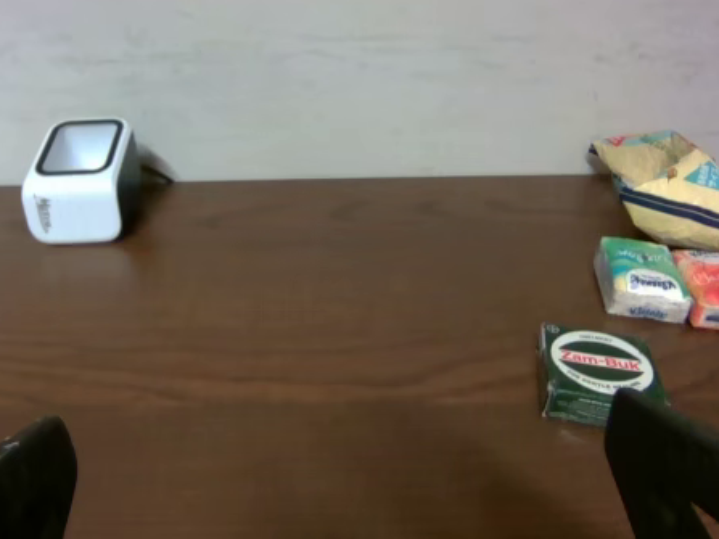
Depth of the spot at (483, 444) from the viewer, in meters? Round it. 0.30 m
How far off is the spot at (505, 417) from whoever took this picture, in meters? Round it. 0.32 m
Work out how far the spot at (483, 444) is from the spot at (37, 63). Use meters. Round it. 0.58 m
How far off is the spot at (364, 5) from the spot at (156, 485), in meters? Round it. 0.47 m
